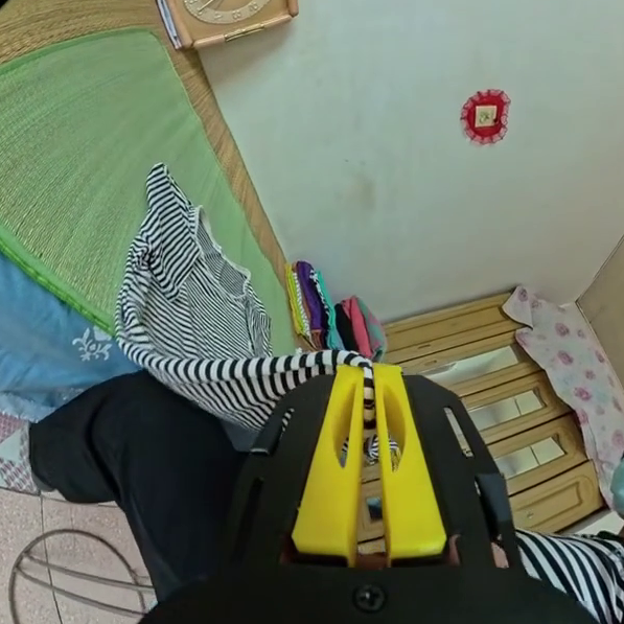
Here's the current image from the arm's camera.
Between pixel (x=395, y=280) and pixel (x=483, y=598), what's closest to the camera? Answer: Pixel (x=483, y=598)
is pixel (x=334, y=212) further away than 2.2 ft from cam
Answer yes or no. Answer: Yes
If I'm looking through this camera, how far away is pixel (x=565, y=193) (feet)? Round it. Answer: 4 ft
